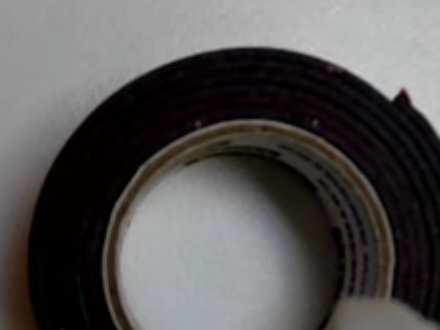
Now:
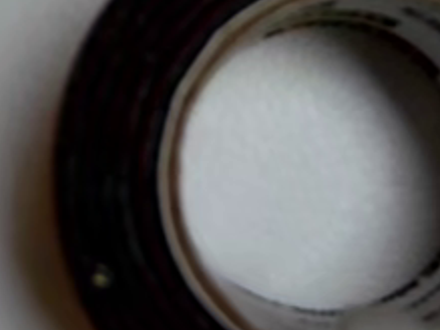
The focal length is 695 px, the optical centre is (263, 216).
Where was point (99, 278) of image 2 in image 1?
moved
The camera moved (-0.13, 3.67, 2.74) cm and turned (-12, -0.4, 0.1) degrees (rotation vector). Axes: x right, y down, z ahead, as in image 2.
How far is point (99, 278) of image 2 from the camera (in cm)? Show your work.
In image 1: it moved, so can't triangulate
Depth ≈ 11.7 cm
